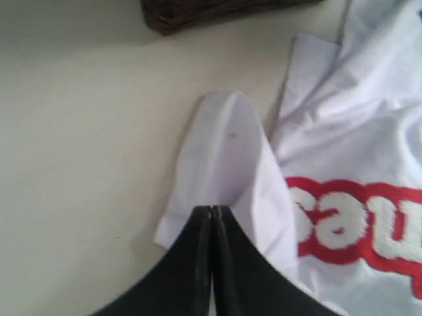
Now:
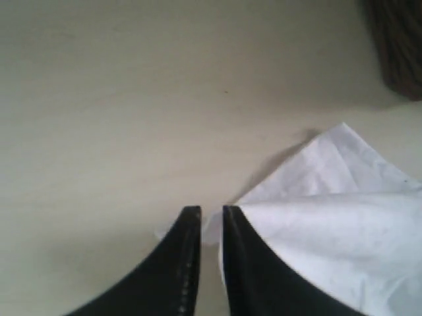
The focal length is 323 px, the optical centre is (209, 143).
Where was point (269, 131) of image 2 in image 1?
[39, 62]
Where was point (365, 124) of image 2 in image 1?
[123, 48]
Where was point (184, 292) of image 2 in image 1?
on the gripper
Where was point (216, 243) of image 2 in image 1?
out of view
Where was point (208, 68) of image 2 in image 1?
out of view
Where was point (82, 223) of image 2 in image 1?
out of view
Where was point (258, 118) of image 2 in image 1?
[29, 52]
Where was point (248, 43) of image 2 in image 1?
out of view
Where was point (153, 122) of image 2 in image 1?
out of view
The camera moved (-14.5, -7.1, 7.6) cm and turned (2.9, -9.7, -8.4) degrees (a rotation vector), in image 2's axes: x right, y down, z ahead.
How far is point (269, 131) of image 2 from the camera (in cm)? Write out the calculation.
In image 1: (39, 62)
Lens distortion: small
Corrected for the turn = (39, 62) rotated by (-2.9, 9.7, 8.4) degrees = (116, 66)
Shift in x = 116 - 269 = -153 px
Pixels from centre = 116 - 209 = -93 px
Depth = (focal length * move right - pixels from centre * move ahead) / shift = (323 * (-14.5) - (-93) * 7.6) / (-153) = (-4683.5 - (-706.8)) / (-153) = -3976.7 / (-153) = 26.0 cm
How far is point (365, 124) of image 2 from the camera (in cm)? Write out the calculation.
In image 1: (123, 48)
Lens distortion: small
Corrected for the turn = (123, 48) rotated by (-2.9, 9.7, 8.4) degrees = (193, 61)
Shift in x = 193 - 365 = -172 px
Pixels from centre = 193 - 209 = -16 px
Depth = (focal length * move right - pixels from centre * move ahead) / shift = (323 * (-14.5) - (-16) * 7.6) / (-172) = (-4683.5 - (-121.6)) / (-172) = -4561.9 / (-172) = 26.5 cm
